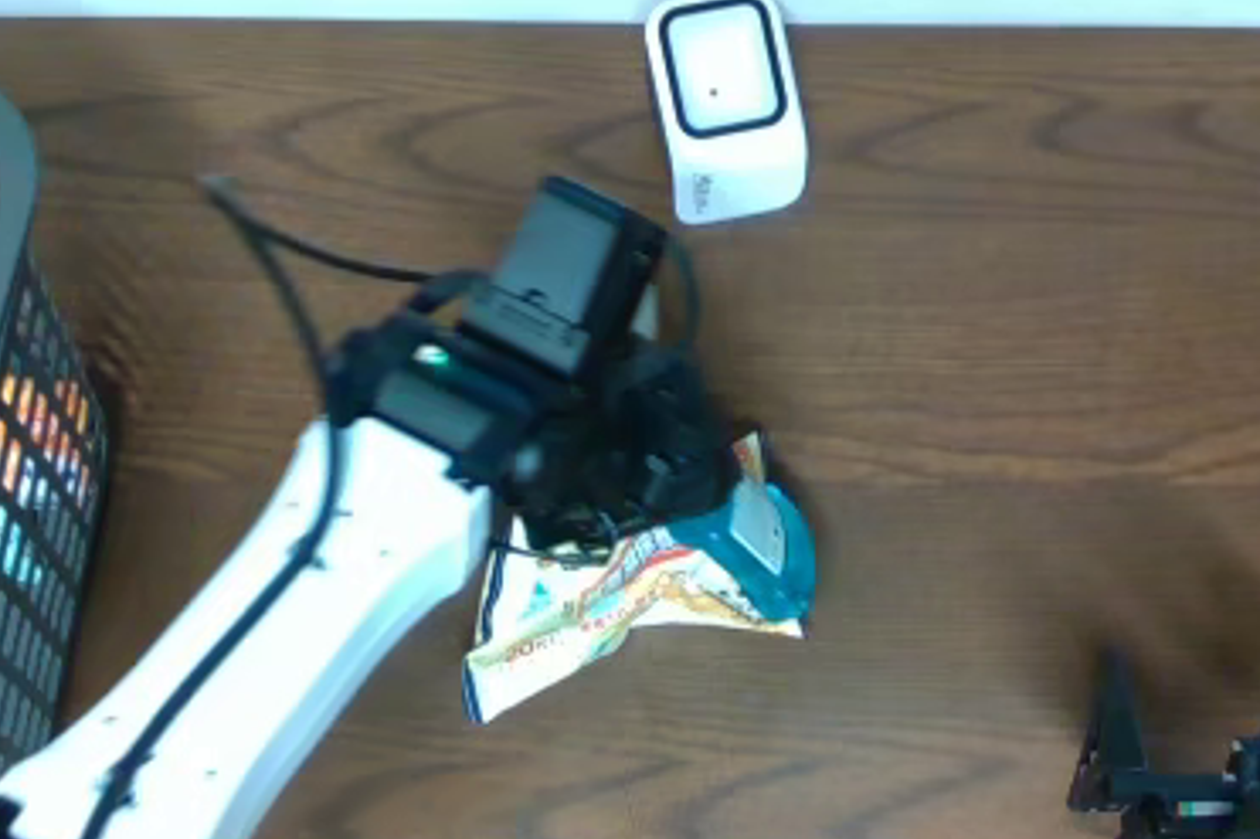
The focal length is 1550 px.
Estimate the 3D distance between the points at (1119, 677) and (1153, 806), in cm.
7.0
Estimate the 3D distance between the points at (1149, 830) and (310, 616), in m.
0.413
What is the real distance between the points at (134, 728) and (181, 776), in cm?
2.1
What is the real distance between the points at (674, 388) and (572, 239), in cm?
12.7
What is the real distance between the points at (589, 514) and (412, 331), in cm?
18.2
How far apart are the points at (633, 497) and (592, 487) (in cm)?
3.7
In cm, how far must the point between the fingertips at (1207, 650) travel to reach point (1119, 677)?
5.6
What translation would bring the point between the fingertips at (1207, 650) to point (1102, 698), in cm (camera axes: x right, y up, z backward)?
-5.3, -2.3, 0.4
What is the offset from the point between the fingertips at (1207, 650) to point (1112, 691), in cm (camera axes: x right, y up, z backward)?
-5.5, -1.8, 2.6
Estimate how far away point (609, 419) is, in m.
0.652
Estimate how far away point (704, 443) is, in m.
0.684
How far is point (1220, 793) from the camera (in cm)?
69.6
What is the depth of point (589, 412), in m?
0.638
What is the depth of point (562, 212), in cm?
58.2
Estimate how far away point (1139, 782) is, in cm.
69.9
